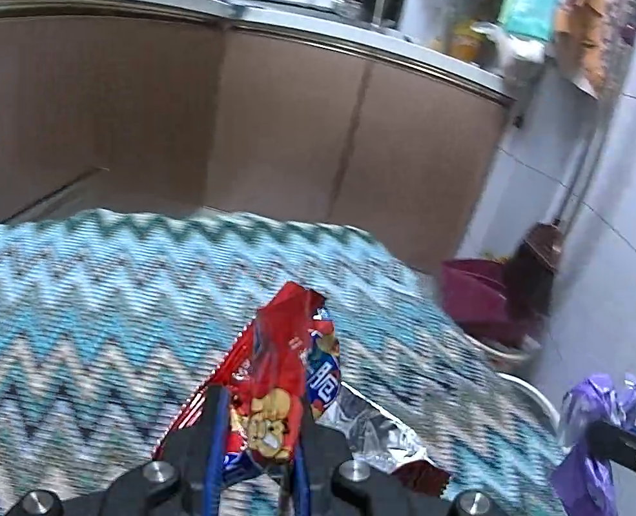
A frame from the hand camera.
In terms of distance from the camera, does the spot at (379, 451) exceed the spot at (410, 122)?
No
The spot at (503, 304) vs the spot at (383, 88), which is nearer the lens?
spot at (503, 304)
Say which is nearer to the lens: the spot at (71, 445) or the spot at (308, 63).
spot at (71, 445)
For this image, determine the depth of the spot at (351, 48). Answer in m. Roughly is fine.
1.05
